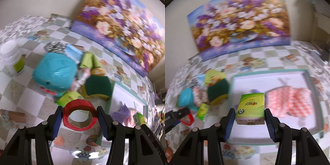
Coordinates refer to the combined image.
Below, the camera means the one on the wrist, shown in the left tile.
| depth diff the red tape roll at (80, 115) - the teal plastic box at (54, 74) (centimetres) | 7.2 |
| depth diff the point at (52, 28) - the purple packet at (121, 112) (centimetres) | 10.4 |
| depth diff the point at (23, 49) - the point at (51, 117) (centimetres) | 15.0 |
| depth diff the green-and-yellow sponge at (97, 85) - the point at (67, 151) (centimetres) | 9.1 |
